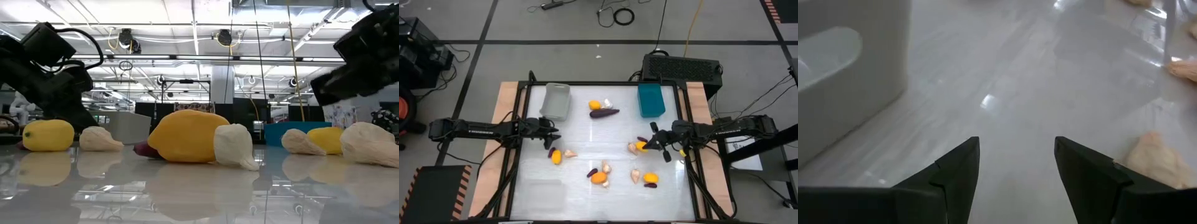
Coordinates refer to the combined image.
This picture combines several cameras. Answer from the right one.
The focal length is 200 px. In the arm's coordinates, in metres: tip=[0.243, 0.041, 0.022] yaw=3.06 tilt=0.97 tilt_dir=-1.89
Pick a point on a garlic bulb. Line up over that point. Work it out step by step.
Garlic bulb: at (1153, 158)
Where the gripper would land: (1000, 165)
Gap right in the image ≈ 0.114 m
Gap up in the image ≈ 0.009 m
Image right, in the arm's axes = (cos(yaw), sin(yaw)) = (cos(3.06), sin(3.06)) = (-0.997, 0.082)
Image up, in the arm's axes = (-sin(yaw), cos(yaw)) = (-0.082, -0.997)
Move = gap right · image right + gap up · image up = 0.114 · (-0.997, 0.082) + 0.009 · (-0.082, -0.997) = (-0.114, 0.000) m
Target = tip + move = (0.243, 0.041) + (-0.114, 0.000) = (0.129, 0.041) m
Distance to move = √((-0.114)² + 0.000²) = 0.114 m
Already lined up (within 0.02 m)? 0.114 ≥ 0.02, so no
